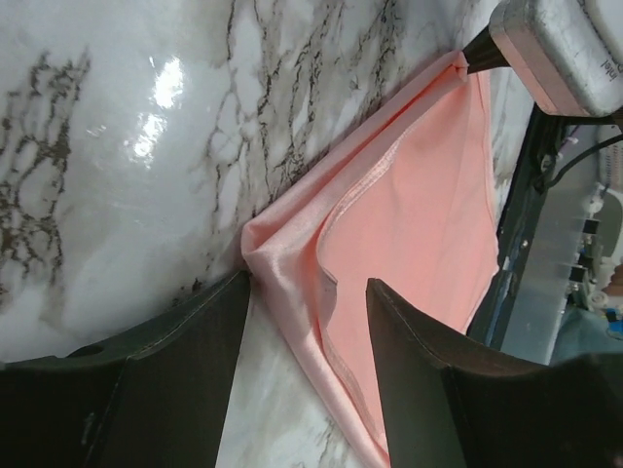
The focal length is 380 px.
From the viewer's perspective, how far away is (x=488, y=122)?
291mm

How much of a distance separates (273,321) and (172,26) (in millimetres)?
119

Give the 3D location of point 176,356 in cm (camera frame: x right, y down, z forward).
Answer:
(-3.3, 2.8, 9.1)

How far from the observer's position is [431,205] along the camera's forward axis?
255 millimetres

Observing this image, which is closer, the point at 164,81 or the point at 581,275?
the point at 164,81

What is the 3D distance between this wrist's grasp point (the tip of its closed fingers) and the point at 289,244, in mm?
18

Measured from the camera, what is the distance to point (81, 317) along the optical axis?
0.112 m

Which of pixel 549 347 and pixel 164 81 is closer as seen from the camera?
pixel 164 81

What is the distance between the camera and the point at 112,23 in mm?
104

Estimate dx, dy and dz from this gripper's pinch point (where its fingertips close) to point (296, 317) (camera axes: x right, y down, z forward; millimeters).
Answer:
(-1, 15, 16)

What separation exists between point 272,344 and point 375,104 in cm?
13.1

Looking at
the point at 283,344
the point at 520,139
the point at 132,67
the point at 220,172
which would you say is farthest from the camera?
the point at 520,139

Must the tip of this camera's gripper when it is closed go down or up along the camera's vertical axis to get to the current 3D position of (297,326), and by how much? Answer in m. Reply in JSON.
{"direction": "down", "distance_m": 0.020}

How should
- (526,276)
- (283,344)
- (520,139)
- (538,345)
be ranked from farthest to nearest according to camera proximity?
(538,345), (526,276), (520,139), (283,344)

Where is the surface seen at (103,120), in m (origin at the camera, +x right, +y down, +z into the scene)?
(-0.060, -0.033, 0.107)

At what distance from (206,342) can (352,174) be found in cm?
10.5

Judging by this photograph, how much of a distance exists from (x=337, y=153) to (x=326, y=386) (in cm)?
11.7

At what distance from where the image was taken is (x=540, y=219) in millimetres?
511

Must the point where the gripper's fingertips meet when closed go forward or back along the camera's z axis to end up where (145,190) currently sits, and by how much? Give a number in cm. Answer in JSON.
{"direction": "back", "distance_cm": 3.0}

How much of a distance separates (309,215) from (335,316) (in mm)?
64

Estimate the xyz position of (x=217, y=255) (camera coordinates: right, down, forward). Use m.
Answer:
(-0.036, 0.006, 0.144)

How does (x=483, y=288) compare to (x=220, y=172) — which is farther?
(x=483, y=288)

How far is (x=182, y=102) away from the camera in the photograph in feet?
0.403

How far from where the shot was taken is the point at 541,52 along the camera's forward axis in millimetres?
102

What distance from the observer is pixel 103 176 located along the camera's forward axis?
110 millimetres

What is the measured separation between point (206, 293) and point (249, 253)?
2.9 centimetres

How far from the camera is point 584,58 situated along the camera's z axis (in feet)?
0.319
